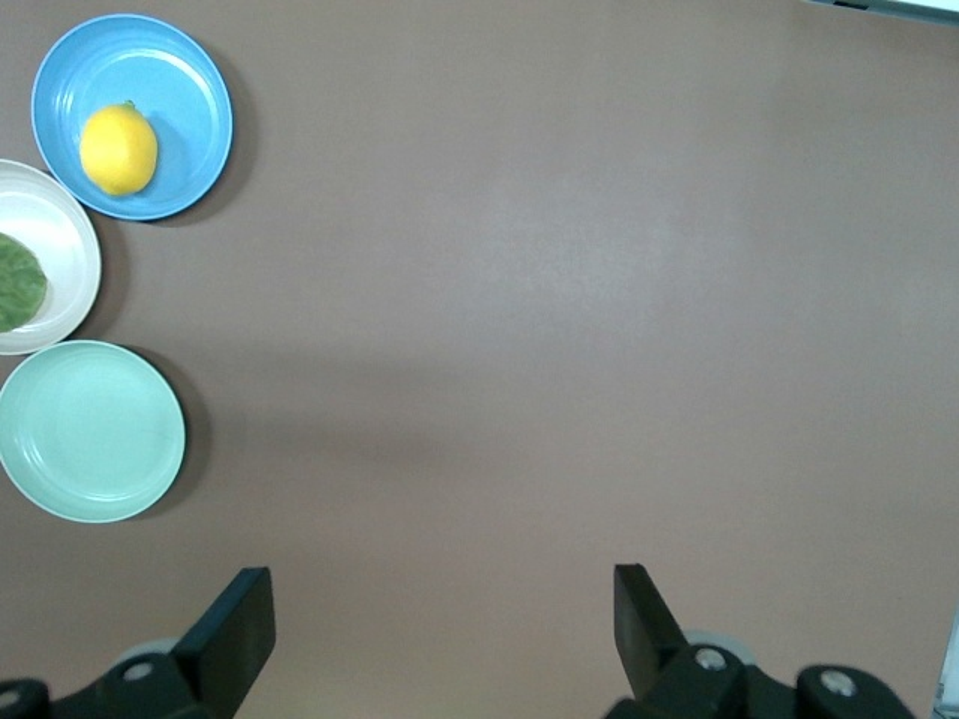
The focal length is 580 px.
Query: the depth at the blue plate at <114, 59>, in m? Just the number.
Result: 0.590
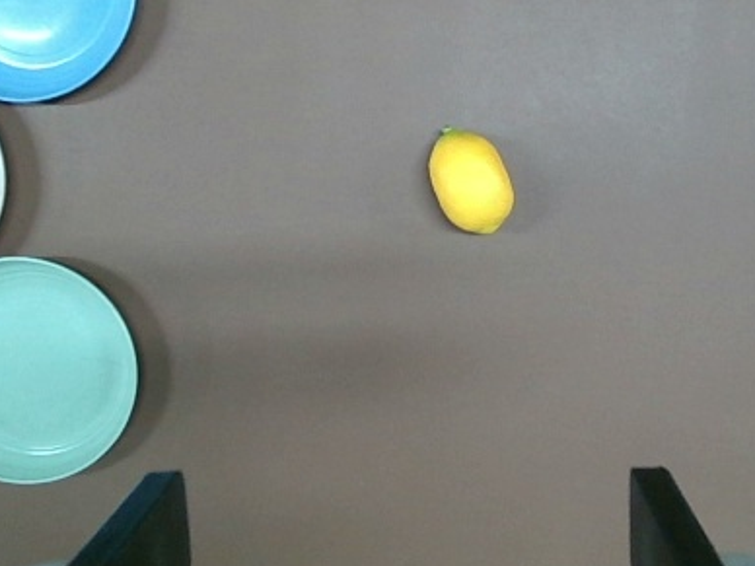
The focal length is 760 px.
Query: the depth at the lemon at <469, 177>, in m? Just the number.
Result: 0.587
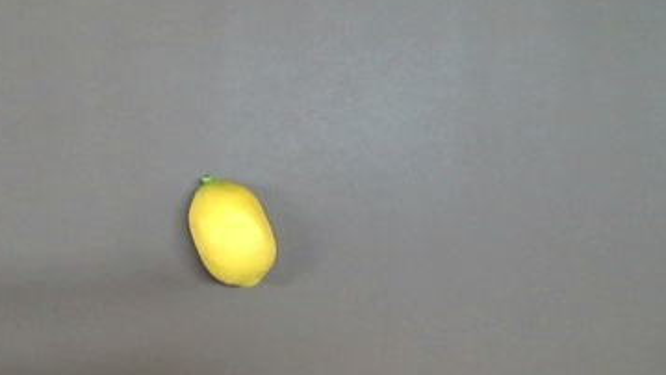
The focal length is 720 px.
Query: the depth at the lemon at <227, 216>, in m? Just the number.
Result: 0.540
